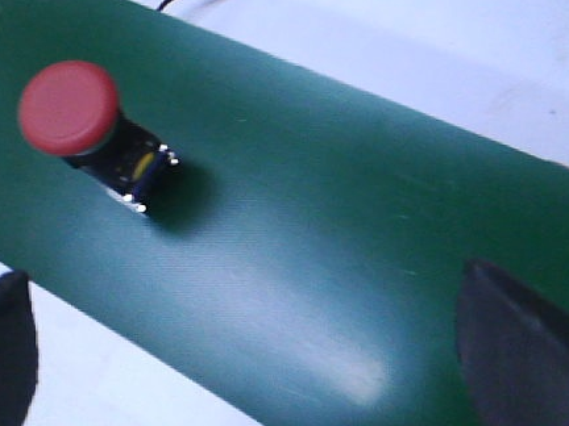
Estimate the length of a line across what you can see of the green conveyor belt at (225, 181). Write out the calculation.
True size: about 14.4 cm
Opposite edges: (158, 356), (273, 58)
Size in pixels = sqrt((273 - 158)^2 + (356 - 58)^2) = 319 px
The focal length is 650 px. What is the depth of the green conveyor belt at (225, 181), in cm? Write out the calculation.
Distance = focal length * true size / size in pixels = 650 * 14.4 / 319 = 29.3 cm
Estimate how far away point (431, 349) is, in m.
0.250
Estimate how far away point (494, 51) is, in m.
0.367
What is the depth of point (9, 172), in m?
0.314
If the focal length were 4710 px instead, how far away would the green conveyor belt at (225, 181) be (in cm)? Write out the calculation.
Distance = focal length * true size / size in pixels = 4710 * 14.4 / 319 = 212.6 cm
